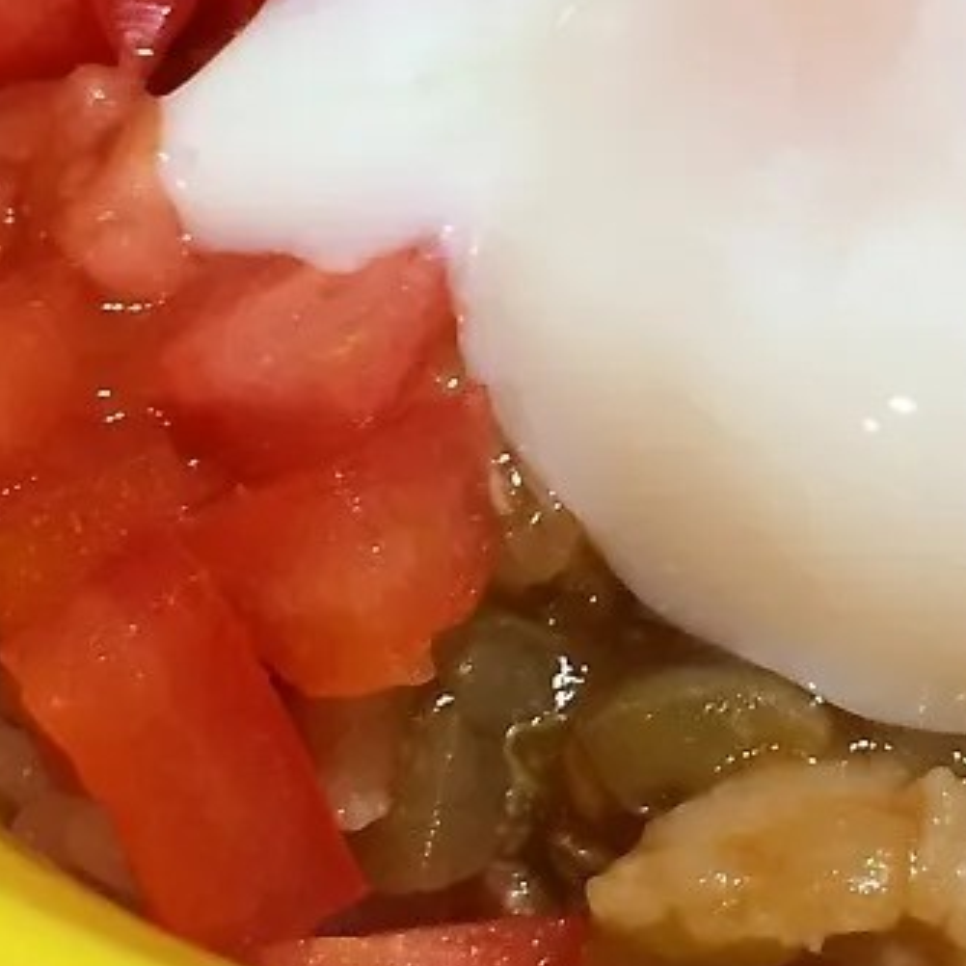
Query: So how far away from us is the diced tomato @ (186, 750) in this picture? In inches, please. A rough figure will do. Digits only.
Result: 8
